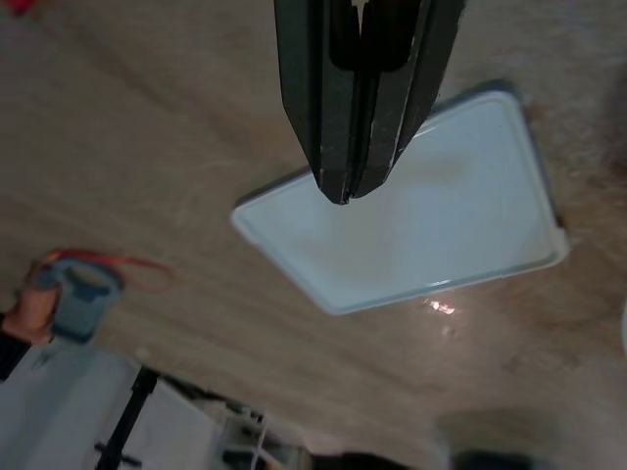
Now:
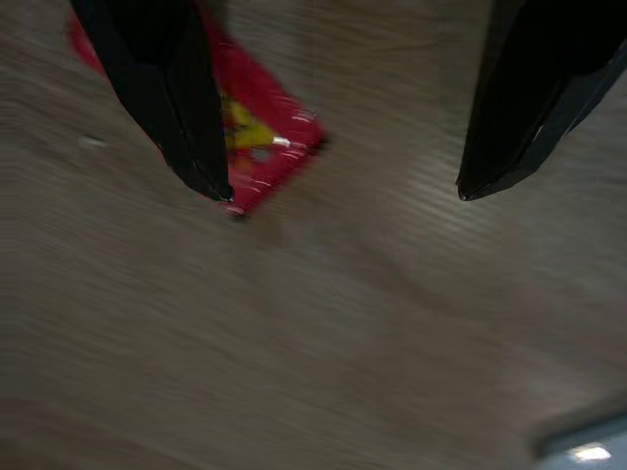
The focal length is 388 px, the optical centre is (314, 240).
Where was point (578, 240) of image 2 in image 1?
[211, 84]
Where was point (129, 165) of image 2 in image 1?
out of view
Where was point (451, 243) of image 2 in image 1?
[148, 77]
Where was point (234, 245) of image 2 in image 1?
[21, 58]
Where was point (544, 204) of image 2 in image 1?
[186, 59]
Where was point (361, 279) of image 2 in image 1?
[106, 94]
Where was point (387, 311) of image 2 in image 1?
[126, 118]
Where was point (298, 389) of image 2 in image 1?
[89, 169]
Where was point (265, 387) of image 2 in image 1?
[69, 166]
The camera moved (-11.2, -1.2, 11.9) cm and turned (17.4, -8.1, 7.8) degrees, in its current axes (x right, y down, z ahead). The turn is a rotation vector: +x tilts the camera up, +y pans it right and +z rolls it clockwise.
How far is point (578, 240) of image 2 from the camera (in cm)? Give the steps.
In image 1: (211, 84)
Lens distortion: small
Without the rotation = (211, 84) rotated by (-17.4, 8.1, -7.8) degrees = (262, 222)
Parallax in x = 262 - 578 = -316 px
Pixels from centre = 262 - 314 = -52 px
Depth = (focal length · move right - pixels from centre · move ahead) / parallax = (388 · (-11.2) - (-52) · 11.9) / (-316) = (-4345.6 - (-618.8)) / (-316) = -3726.8 / (-316) = 11.8 cm
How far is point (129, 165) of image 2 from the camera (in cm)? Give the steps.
In image 1: out of view, so can't triangulate
Depth ≈ 12.7 cm
